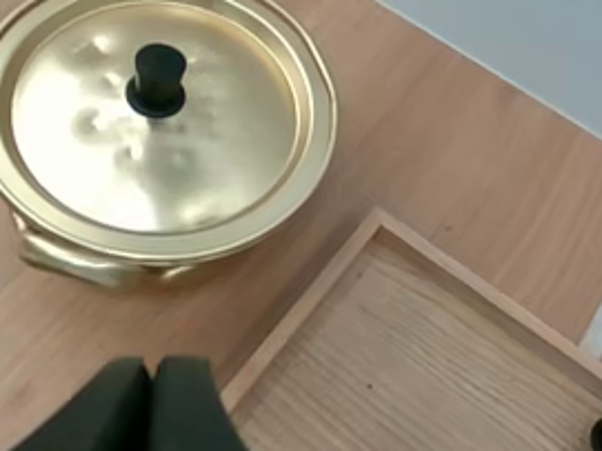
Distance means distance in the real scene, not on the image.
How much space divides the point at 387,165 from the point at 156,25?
154 mm

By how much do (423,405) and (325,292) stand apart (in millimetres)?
69

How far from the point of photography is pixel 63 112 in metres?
0.38

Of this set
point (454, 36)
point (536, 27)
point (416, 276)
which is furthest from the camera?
point (454, 36)

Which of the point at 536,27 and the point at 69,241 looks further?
the point at 536,27

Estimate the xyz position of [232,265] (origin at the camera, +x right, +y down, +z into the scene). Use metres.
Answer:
(-0.035, 0.020, 0.443)

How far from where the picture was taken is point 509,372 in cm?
43.1

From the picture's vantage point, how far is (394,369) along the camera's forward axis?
42.1cm

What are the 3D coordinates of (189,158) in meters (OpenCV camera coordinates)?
(-0.050, -0.030, 0.384)

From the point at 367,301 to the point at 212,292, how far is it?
0.08 meters

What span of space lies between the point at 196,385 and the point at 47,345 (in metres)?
0.32

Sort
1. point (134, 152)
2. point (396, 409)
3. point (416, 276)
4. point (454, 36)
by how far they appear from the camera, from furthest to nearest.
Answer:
1. point (454, 36)
2. point (416, 276)
3. point (396, 409)
4. point (134, 152)

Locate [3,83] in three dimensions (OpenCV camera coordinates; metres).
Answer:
(-0.137, -0.065, 0.387)

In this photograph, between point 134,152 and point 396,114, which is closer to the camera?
point 134,152

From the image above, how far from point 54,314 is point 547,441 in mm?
240

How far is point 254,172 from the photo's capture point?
0.39 metres

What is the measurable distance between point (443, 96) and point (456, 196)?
0.07m

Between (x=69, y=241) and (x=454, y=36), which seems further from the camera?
(x=454, y=36)

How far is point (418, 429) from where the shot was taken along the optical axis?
16.11 inches

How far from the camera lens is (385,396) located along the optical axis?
41.4cm

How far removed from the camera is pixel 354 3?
54.8 cm

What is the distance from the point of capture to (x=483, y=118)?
1.702 feet

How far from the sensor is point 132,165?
1.234ft
